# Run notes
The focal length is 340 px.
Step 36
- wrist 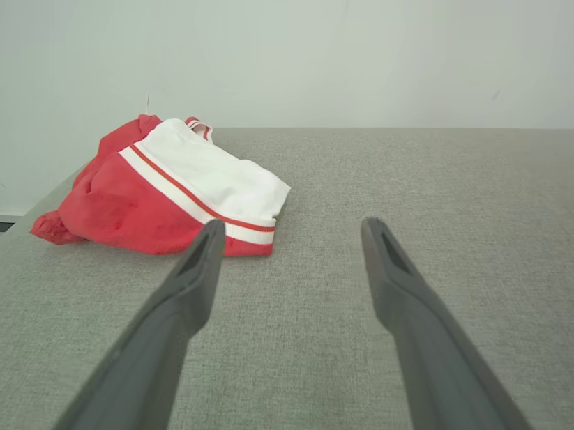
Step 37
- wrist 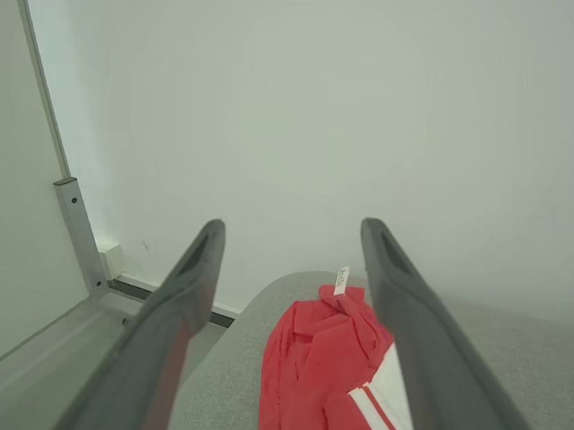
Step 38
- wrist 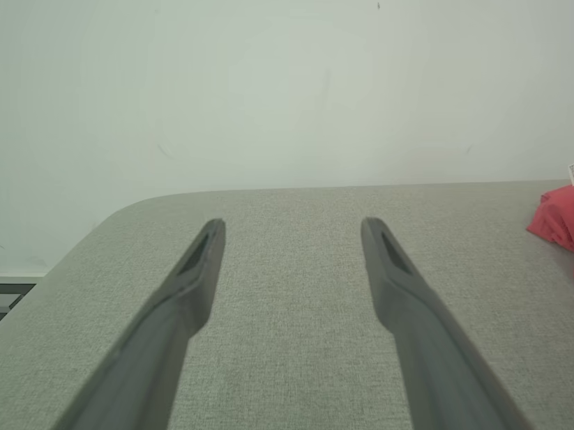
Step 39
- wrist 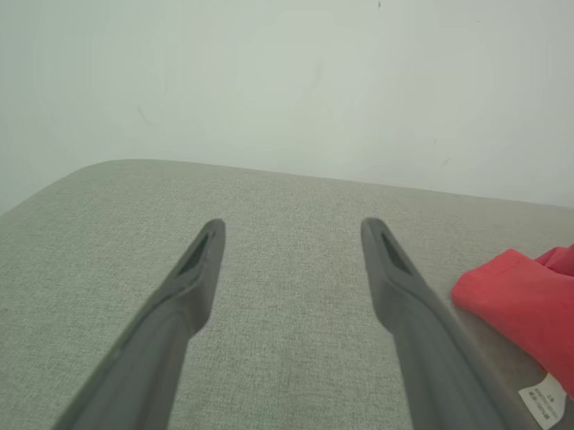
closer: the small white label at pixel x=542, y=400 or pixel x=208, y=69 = small white label at pixel x=542, y=400
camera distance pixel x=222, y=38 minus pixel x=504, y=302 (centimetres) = 35.3
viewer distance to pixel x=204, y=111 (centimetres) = 63.7
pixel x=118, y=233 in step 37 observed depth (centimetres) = 83.8
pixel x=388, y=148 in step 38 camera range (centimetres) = 64.3
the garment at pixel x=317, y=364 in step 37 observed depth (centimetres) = 28.4
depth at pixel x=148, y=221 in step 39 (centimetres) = 34.8
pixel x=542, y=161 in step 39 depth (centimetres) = 64.1
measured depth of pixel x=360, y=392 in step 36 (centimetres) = 17.2
